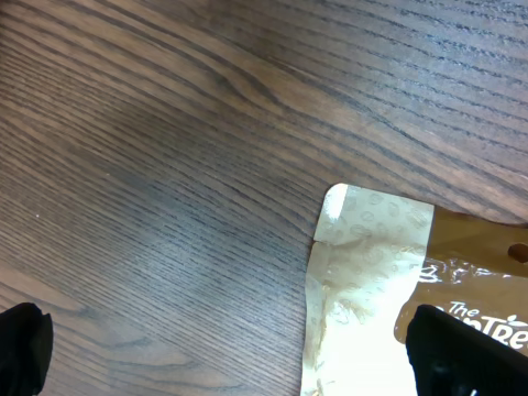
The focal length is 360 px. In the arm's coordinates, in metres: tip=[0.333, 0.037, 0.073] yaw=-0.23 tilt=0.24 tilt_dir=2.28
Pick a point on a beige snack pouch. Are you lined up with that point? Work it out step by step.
Beige snack pouch: at (405, 254)
Where the gripper would land: (248, 217)
Offset right in the picture ≈ 0.071 m
Offset up in the picture ≈ -0.009 m
Picture right, in the arm's axes = (cos(yaw), sin(yaw)) = (cos(-0.23), sin(-0.23)) = (0.974, -0.228)
Picture up, in the arm's axes = (-sin(yaw), cos(yaw)) = (0.228, 0.974)
Move = offset right × picture right + offset up × picture up = 0.071 × (0.974, -0.228) + (-0.009) × (0.228, 0.974) = (0.067, -0.025) m
Goal = tip + move = (0.333, 0.037) + (0.067, -0.025) = (0.400, 0.012) m
Length of the move = √(0.067² + (-0.025)²) = 0.072 m
Lined up (within 0.02 m)? 0.072 ≥ 0.02, so no
